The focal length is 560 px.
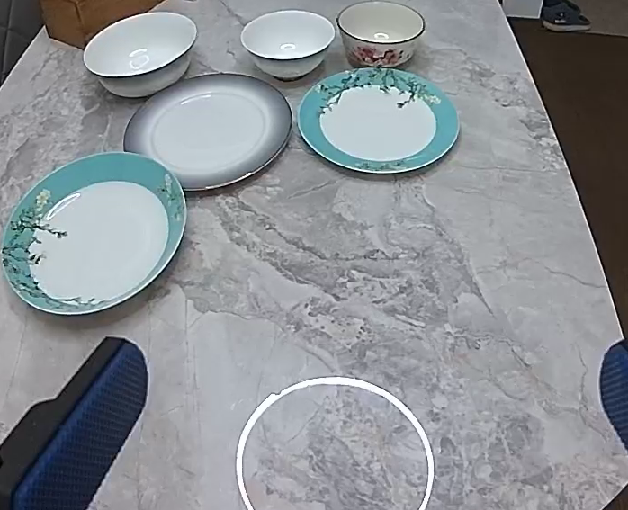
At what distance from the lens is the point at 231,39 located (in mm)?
753

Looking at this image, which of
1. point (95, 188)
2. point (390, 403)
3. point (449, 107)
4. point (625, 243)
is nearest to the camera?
point (390, 403)

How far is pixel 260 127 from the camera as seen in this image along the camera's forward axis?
624 millimetres

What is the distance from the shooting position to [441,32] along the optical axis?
0.752 m

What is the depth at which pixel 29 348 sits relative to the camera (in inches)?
18.63

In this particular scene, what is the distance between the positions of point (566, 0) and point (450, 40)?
195.0 centimetres

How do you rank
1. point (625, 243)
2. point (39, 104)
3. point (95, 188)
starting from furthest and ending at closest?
point (625, 243) → point (39, 104) → point (95, 188)

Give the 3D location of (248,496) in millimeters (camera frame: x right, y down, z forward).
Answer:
(-53, 187, 397)

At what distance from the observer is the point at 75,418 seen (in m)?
0.091

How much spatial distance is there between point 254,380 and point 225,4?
0.626 meters

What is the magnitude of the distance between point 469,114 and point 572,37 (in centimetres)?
183.2

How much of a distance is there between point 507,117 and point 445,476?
0.441 m

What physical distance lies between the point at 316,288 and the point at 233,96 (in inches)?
11.45

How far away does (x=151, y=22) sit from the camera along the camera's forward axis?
704 millimetres

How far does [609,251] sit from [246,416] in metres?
1.305

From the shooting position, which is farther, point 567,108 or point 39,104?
point 567,108

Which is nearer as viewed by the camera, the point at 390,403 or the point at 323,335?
the point at 390,403

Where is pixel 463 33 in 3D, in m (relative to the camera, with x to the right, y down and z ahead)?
(0.220, -0.327, 0.751)

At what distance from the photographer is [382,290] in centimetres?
50.2

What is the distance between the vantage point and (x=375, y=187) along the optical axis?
0.575 meters

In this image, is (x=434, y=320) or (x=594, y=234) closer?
(x=434, y=320)

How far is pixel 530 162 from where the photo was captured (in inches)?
23.24

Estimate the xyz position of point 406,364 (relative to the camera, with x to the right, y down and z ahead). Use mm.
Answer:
(76, 94, 458)
